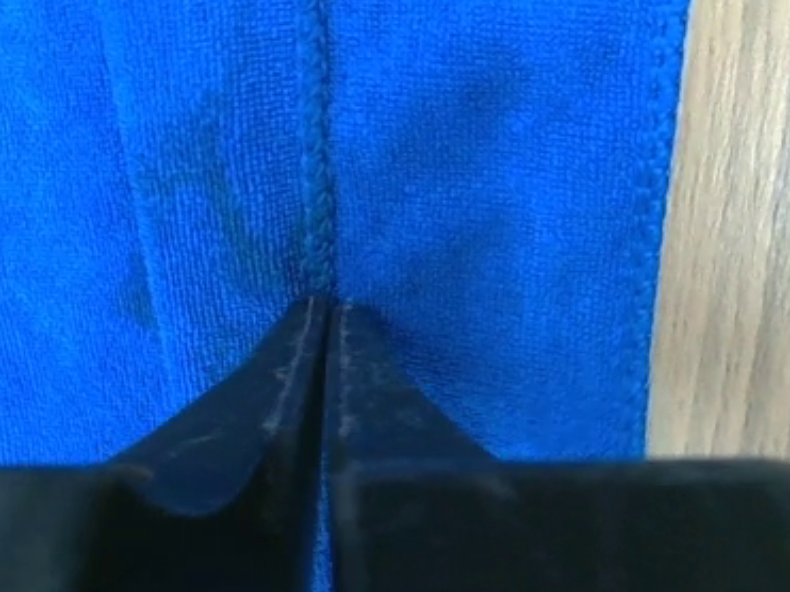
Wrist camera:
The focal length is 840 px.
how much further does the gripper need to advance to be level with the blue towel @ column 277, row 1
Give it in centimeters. 3
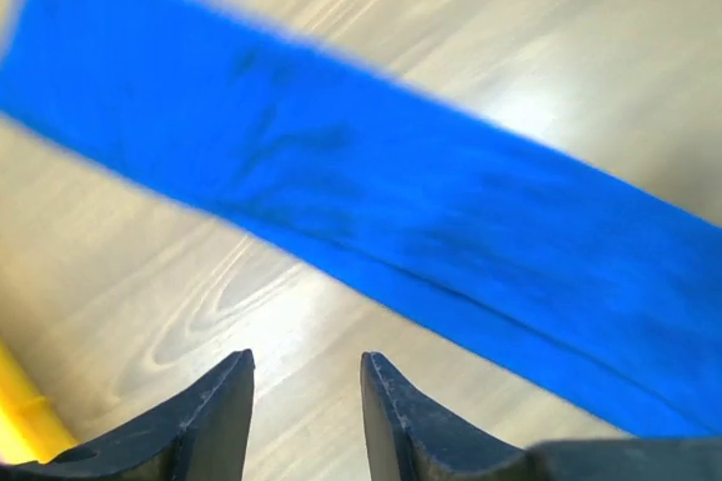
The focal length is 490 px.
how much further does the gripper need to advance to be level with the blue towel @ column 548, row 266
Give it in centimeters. 13
